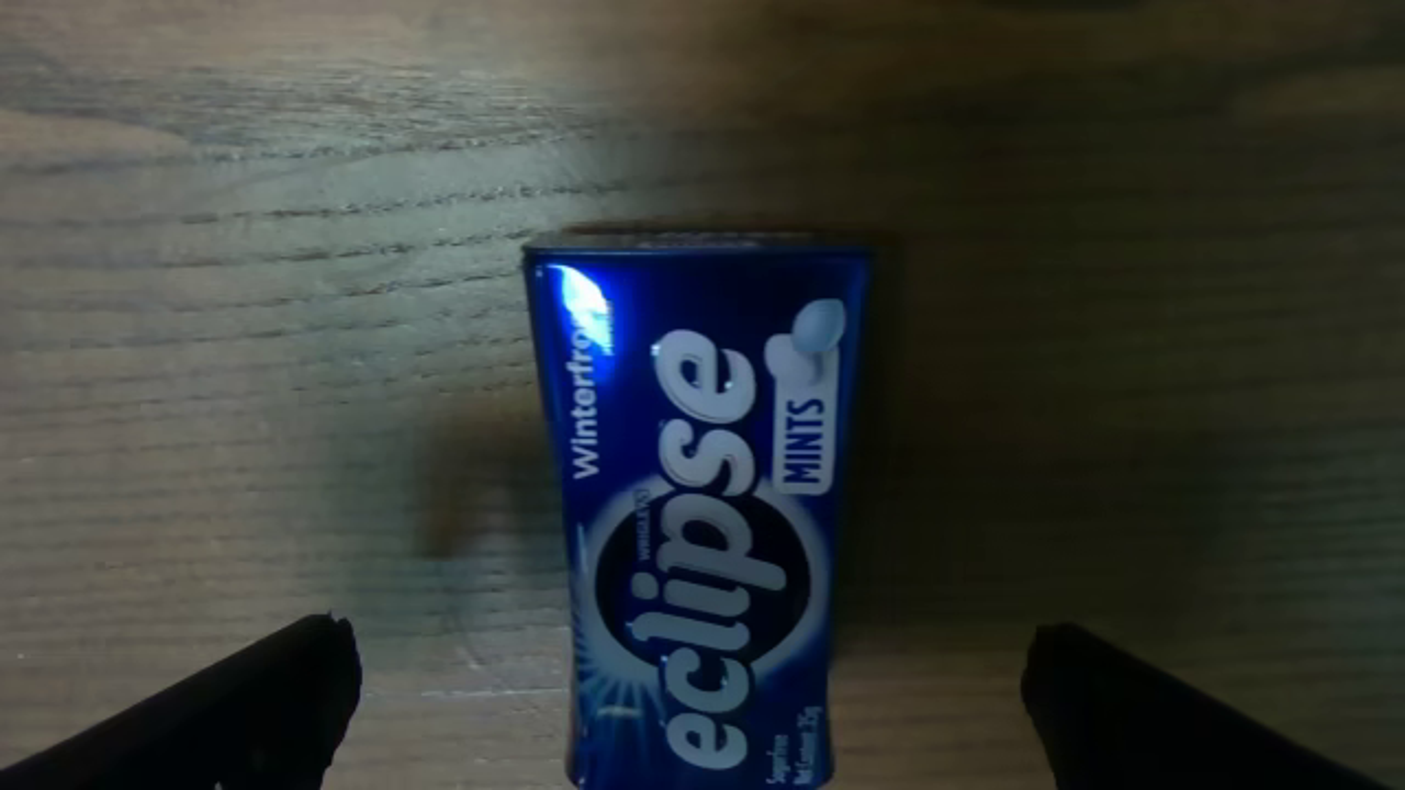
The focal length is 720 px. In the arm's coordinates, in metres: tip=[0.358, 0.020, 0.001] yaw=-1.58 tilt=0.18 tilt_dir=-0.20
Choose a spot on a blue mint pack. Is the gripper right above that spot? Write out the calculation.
Blue mint pack: pixel (694, 325)
Where the gripper would land: (700, 622)
Error right in the picture ≈ -0.001 m
Error up in the picture ≈ 0.044 m
Picture right, in the arm's axes = (cos(yaw), sin(yaw)) = (cos(-1.58), sin(-1.58)) = (-0.009, -1.000)
Picture up, in the arm's axes = (-sin(yaw), cos(yaw)) = (1.000, -0.009)
Move = error right × picture right + error up × picture up = -0.001 × (-0.009, -1.000) + 0.044 × (1.000, -0.009) = (0.044, 0.001) m
New position = tip + move = (0.358, 0.020) + (0.044, 0.001) = (0.402, 0.021) m
Length of the move = √(0.044² + 0.001²) = 0.044 m
Lined up (within 0.02 m)? 0.044 ≥ 0.02, so no
